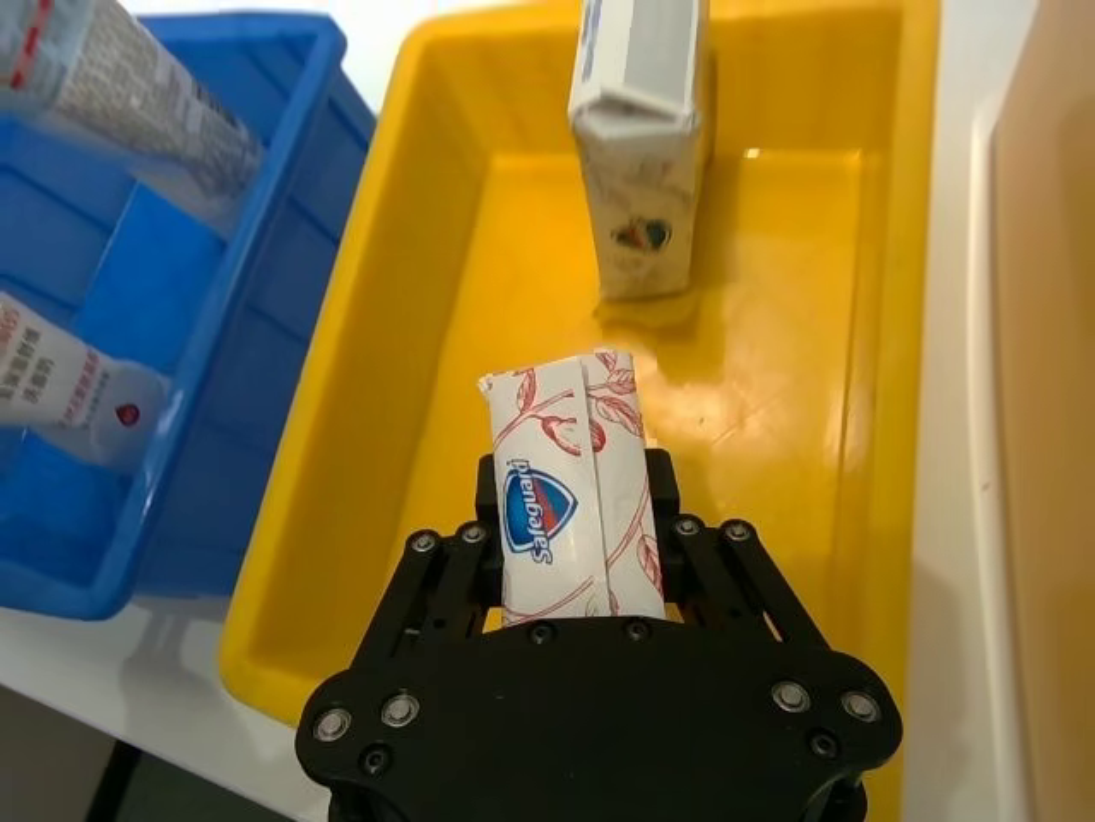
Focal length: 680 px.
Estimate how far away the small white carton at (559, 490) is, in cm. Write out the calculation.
Physical size ~ 3.5 cm
Opposite edges: (496, 496), (646, 482)
Size in the image = sqrt((646 - 496)**2 + (496 - 482)**2) = 151 px
Depth = focal length * physical size / size in the image = 680 * 3.5 / 151 = 15.8 cm
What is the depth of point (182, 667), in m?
0.278
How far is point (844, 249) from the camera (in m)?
0.248
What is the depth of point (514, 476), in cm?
15.6
